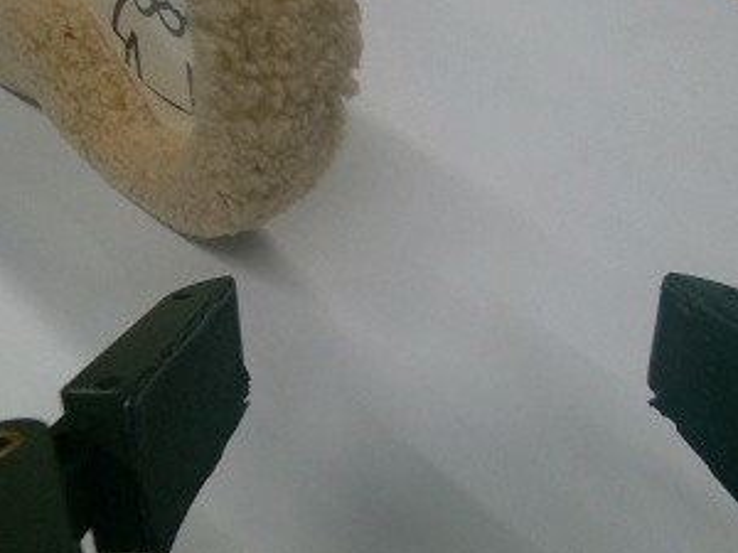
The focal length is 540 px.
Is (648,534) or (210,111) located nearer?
(210,111)

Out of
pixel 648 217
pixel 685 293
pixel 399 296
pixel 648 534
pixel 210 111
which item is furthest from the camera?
pixel 648 217

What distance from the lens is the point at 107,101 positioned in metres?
0.17

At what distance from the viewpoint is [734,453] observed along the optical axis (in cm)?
7.2

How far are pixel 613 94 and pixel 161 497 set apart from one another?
252 millimetres

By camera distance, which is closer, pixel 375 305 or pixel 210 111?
pixel 210 111

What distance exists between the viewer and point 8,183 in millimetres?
178

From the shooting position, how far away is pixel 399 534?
0.13m

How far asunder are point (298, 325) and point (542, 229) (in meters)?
0.09

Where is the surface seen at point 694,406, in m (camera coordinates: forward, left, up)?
(0.080, -0.051, -0.020)

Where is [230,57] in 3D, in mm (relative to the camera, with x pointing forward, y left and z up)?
(101, 26, 41)

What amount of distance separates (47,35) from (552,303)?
0.17 m

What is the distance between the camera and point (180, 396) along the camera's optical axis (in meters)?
0.07

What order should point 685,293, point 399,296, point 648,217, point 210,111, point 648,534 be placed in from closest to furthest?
point 685,293, point 210,111, point 648,534, point 399,296, point 648,217

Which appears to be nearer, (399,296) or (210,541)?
(210,541)

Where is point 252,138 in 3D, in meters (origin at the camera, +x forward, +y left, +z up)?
(0.114, 0.024, 0.029)

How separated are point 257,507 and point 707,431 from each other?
99mm

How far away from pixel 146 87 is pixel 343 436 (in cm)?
11.9

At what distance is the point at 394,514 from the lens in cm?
13.2

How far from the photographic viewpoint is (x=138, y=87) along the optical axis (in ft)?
0.55

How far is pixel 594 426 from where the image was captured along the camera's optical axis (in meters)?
0.15

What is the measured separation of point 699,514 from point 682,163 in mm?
147

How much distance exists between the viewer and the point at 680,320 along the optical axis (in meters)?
0.08
